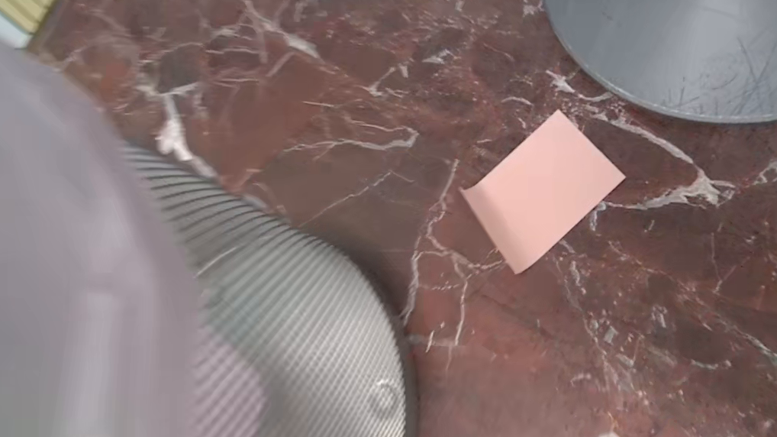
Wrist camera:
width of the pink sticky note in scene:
6.9 centimeters.
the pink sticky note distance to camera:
26.7 centimeters.
